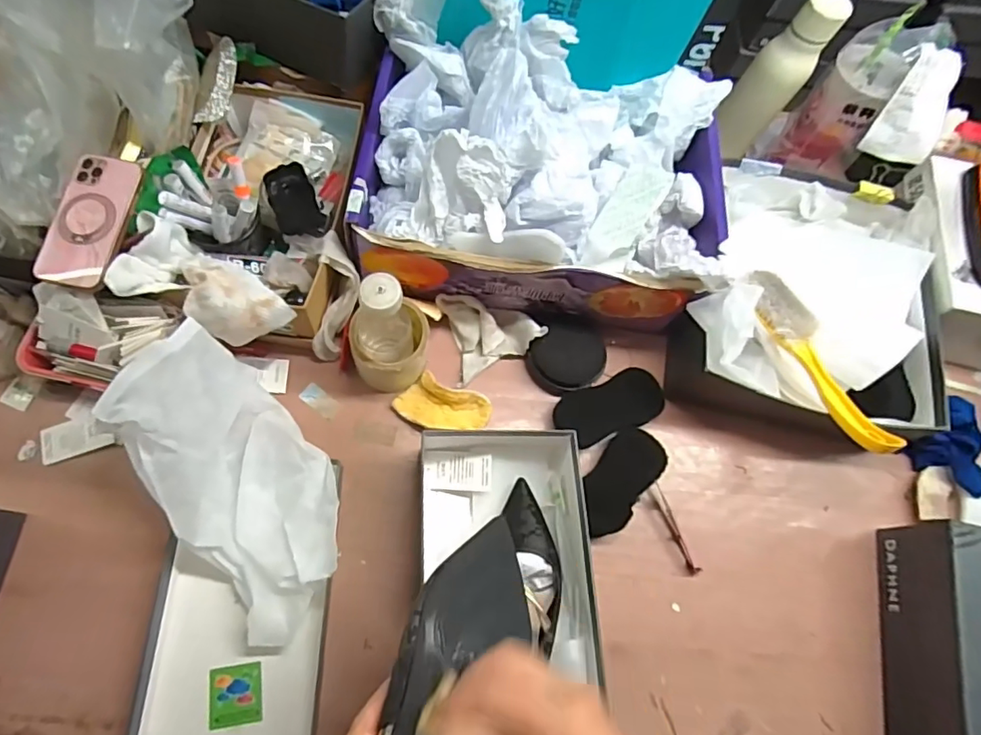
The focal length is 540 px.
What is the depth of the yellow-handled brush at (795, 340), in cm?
57.0
